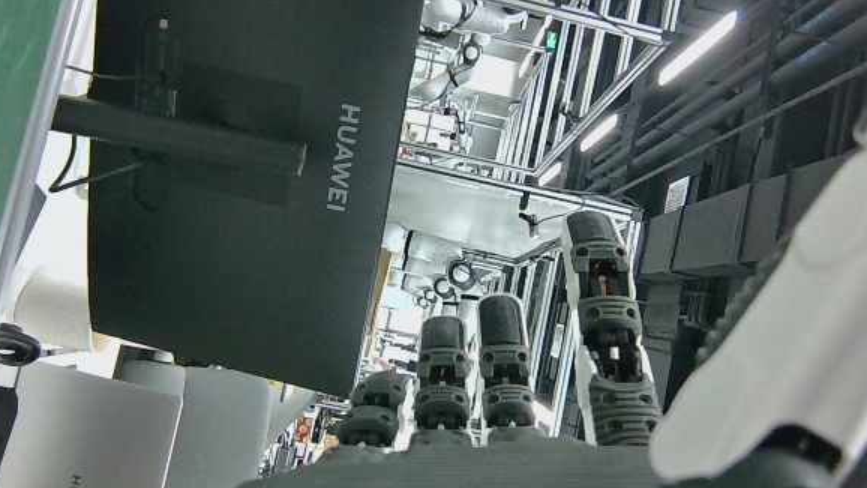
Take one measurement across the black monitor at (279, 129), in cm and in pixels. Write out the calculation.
True span: about 31.4 cm
Endpoints: (88, 96), (396, 150)
Span in the image = sqrt((396 - 88)^2 + (150 - 96)^2) = 313 px
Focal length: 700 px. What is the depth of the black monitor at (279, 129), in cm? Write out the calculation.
Depth = focal length * true span / span in the image = 700 * 31.4 / 313 = 70.2 cm
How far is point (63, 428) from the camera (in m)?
0.706
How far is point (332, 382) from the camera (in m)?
0.779
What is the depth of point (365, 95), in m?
0.674
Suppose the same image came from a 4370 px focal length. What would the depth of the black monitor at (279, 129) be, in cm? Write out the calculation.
Depth = focal length * true span / span in the image = 4370 * 31.4 / 313 = 438.4 cm
